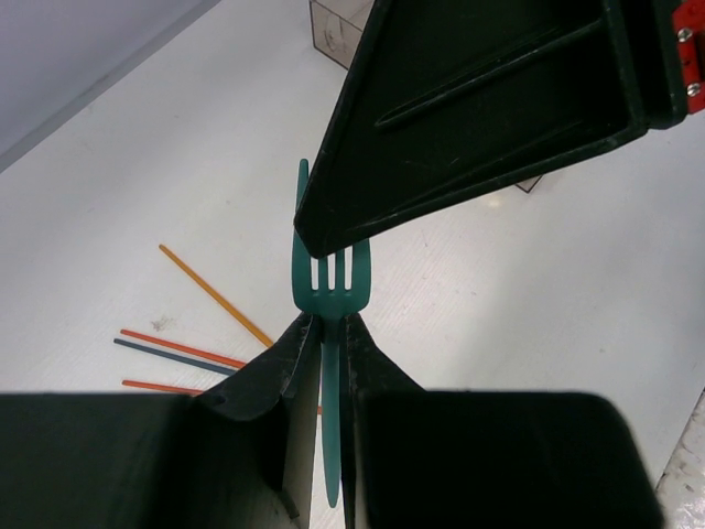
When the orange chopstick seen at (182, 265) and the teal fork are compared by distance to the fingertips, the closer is the teal fork.
